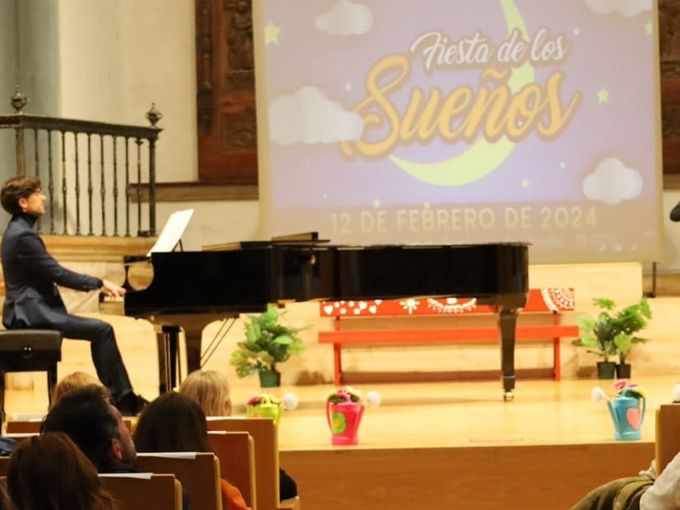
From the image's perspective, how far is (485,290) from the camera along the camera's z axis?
796 cm

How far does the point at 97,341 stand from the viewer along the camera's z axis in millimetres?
7722

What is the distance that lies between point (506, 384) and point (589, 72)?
374 cm

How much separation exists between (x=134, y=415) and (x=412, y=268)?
1.56 metres

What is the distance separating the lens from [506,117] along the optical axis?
11511 millimetres

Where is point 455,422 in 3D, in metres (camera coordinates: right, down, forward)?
(0.52, 0.76, 7.27)

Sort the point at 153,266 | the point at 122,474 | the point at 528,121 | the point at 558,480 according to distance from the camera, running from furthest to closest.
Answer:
the point at 528,121, the point at 153,266, the point at 558,480, the point at 122,474

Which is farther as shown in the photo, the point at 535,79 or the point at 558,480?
the point at 535,79

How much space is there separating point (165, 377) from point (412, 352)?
9.18ft

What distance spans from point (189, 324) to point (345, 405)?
1.58 meters

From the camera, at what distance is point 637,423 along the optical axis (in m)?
5.70

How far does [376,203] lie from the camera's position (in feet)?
37.9

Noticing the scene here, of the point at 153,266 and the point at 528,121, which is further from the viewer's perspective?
the point at 528,121

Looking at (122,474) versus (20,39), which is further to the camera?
(20,39)

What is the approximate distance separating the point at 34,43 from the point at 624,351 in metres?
5.15

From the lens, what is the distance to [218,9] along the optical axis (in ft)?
43.5

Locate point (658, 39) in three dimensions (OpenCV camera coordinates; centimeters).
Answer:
(242, -163, 1228)

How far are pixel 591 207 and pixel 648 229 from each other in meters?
0.43

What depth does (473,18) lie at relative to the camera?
1157cm

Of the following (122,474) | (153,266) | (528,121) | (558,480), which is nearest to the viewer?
(122,474)

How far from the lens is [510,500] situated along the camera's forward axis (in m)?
5.55

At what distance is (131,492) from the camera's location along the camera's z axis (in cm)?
312

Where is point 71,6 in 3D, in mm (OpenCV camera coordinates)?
(-2043, -1889, 12460)
